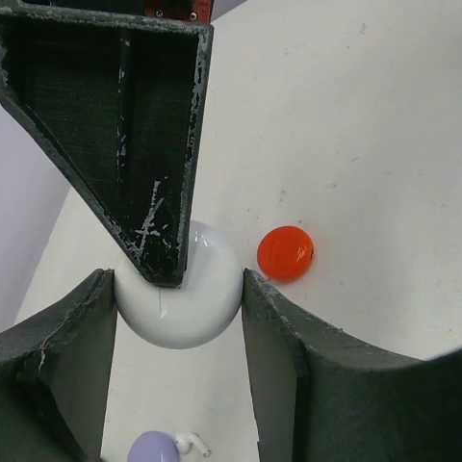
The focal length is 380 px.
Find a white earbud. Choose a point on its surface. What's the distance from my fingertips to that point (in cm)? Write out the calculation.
Where the fingertips would meet: pixel (180, 280), depth ≈ 14.9 cm
White earbud: pixel (185, 440), depth ≈ 30.6 cm
Ahead = object depth − fingertip depth = 30.6 − 14.9 = 15.7 cm
Right of the fingertips ≈ 0.4 cm
Down from the fingertips ≈ 15.0 cm
Total distance = √(ahead² + right² + down²) = √(15.7² + 0.4² + 15.0²) = 21.7 cm
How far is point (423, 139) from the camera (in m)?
0.30
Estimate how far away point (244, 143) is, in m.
0.44
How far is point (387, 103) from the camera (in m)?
0.34
